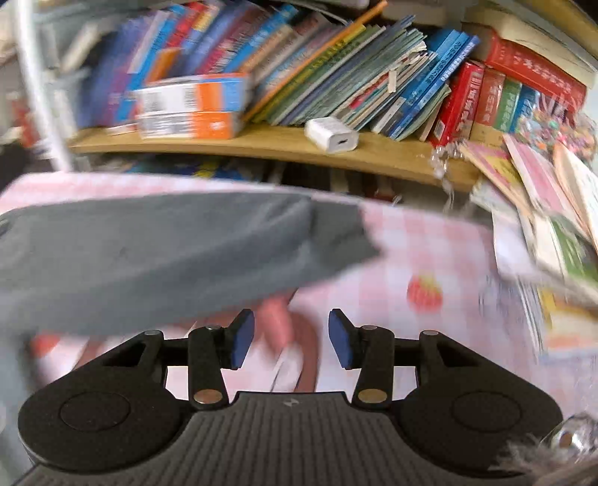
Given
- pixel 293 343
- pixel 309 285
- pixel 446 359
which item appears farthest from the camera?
pixel 309 285

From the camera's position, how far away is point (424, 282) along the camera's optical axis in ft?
0.80

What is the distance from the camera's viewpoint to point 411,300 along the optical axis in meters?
0.23

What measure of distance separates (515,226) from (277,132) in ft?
1.02

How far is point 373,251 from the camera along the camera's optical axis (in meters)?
0.27

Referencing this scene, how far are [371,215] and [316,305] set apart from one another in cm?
13.6

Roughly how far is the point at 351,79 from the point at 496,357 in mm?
338

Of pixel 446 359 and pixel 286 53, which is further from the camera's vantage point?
pixel 286 53

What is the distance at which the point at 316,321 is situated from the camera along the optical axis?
218 mm

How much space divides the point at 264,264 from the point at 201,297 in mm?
60

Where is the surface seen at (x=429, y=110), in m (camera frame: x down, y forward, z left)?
(-0.179, 0.296, -0.183)

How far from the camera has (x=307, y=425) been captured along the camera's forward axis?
0.05 meters

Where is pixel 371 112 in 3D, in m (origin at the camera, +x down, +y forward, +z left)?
(-0.174, 0.314, -0.105)

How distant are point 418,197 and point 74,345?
41.4 centimetres

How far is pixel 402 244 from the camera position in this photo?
27.9cm

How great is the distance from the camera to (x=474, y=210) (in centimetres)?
29.5

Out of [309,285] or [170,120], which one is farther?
[170,120]

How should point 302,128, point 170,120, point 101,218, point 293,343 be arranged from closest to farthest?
1. point 293,343
2. point 101,218
3. point 170,120
4. point 302,128

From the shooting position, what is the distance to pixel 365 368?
6.7 cm

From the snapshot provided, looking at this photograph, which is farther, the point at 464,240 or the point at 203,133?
the point at 203,133

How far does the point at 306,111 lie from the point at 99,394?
1.167ft

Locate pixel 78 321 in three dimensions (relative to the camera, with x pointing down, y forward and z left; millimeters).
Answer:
(66, 196, 192)

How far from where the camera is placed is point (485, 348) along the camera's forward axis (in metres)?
0.19
